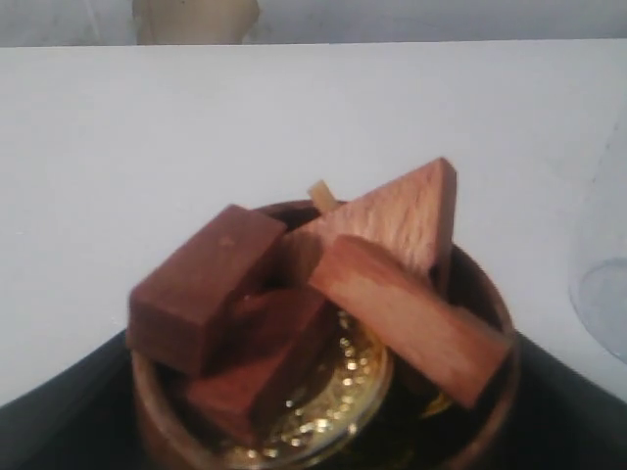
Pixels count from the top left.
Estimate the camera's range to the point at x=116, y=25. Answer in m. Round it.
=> I'd say 0.45 m.
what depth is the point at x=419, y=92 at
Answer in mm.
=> I'd say 357 mm.
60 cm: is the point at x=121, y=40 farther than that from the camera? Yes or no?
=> no
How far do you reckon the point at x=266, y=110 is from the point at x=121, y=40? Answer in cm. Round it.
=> About 22 cm, straight-line.
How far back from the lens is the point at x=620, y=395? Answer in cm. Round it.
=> 16 cm, roughly.
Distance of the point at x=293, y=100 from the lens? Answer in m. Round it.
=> Close to 0.34 m.
